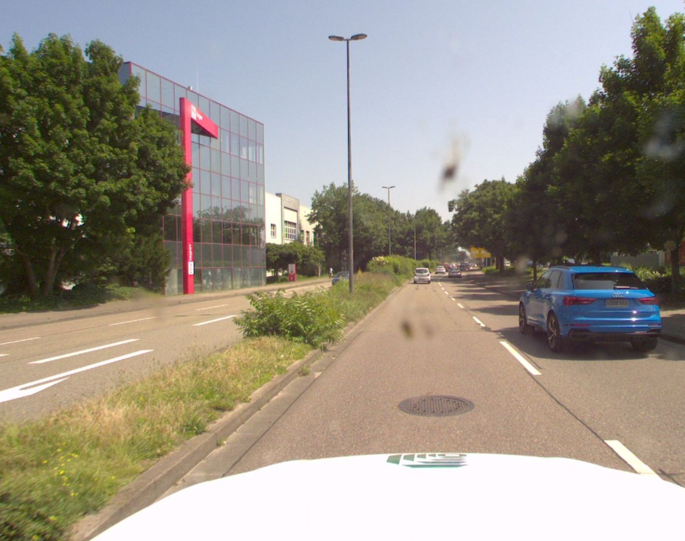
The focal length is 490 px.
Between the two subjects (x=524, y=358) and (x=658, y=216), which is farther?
(x=658, y=216)

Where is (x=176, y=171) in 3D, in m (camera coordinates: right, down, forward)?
(-8.77, -5.35, 28.71)

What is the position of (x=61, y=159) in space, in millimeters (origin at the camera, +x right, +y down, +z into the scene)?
(-10980, -4388, 21796)

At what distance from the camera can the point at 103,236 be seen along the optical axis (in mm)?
30183

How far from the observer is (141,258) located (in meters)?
34.6

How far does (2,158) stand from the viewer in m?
22.6

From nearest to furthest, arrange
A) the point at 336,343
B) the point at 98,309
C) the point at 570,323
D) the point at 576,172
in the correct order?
1. the point at 570,323
2. the point at 336,343
3. the point at 576,172
4. the point at 98,309

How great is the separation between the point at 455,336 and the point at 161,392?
7124 millimetres

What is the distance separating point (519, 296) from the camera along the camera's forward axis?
85.5 feet

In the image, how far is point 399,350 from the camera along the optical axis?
930 centimetres

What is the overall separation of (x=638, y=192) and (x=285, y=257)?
53048 millimetres

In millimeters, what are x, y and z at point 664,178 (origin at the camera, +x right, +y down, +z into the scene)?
(7654, -2145, 10584)

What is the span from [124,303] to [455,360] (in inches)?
985

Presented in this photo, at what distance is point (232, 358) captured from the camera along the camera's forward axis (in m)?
6.87

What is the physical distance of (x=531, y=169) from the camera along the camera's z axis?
89.3 ft

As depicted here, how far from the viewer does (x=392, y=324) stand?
14091 millimetres

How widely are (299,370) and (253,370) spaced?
3.17 feet

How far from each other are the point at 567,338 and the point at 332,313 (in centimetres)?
544

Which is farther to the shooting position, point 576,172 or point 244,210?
point 244,210

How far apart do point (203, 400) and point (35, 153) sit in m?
20.0

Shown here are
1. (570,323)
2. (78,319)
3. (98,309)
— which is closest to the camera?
(570,323)

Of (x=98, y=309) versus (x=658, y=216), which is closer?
(x=658, y=216)

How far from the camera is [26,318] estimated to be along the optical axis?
70.1 ft
